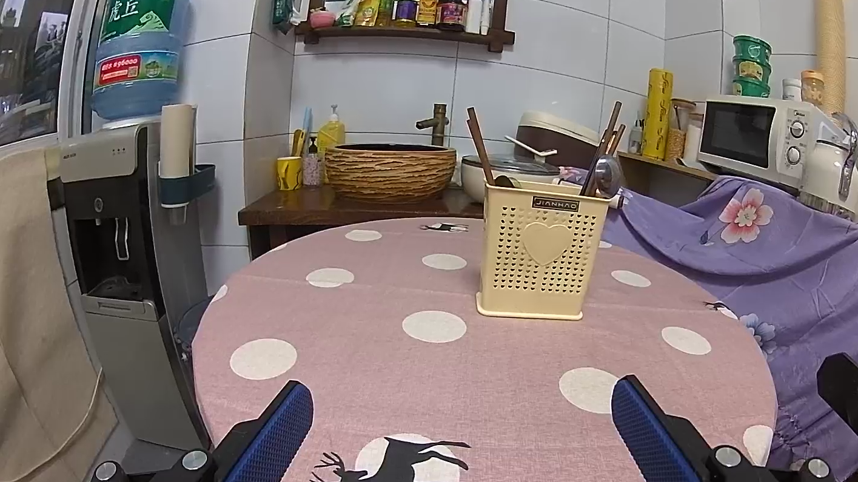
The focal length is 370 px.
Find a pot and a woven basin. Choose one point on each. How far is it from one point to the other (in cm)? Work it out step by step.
Pot: pixel (530, 171), depth ≈ 93.7 cm
Woven basin: pixel (365, 171), depth ≈ 88.4 cm
Gap across the image ≈ 41.9 cm
Depth gap = 93.7 − 88.4 = 5.3 cm
Total distance = √(gap across the image² + depth gap²) = √(41.9² + 5.3²) = 42.2 cm
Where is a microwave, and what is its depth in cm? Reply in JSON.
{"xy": [759, 138], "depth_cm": 76.5}
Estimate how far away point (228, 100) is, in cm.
76.2
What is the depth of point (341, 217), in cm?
87.2
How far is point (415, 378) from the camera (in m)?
0.323
